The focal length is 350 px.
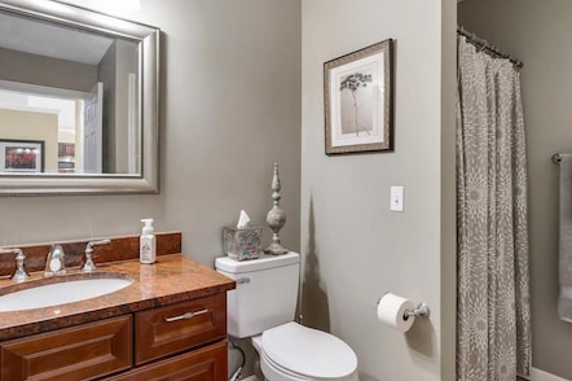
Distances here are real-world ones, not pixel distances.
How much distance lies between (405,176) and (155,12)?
4.60 ft

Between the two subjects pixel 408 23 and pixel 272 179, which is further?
pixel 272 179

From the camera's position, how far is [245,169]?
1.95 m

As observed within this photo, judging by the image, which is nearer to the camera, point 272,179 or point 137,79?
point 137,79

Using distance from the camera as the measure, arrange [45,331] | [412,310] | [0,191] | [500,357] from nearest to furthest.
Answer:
[45,331], [0,191], [412,310], [500,357]

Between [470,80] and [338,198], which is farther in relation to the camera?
[338,198]

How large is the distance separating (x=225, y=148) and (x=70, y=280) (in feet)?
3.01

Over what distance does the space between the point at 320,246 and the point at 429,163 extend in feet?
2.82

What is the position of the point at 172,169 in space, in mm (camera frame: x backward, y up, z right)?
(-1718, 106, -550)

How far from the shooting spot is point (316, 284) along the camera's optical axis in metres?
2.15

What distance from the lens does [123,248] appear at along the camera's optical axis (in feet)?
5.08

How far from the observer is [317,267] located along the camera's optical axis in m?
2.14

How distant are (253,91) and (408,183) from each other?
988mm

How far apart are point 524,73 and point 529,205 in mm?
831

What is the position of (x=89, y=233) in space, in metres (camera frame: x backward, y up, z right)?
(-1.50, -0.18, -0.83)

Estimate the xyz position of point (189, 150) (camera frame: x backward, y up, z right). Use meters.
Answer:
(-1.77, 0.20, -0.48)

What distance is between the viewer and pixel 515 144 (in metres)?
2.04

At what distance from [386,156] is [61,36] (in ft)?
4.94

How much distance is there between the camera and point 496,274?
5.88ft

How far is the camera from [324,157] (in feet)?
6.73

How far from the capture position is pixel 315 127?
2.10 metres

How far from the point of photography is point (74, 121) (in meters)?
1.47

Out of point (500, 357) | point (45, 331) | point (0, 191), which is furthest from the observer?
point (500, 357)
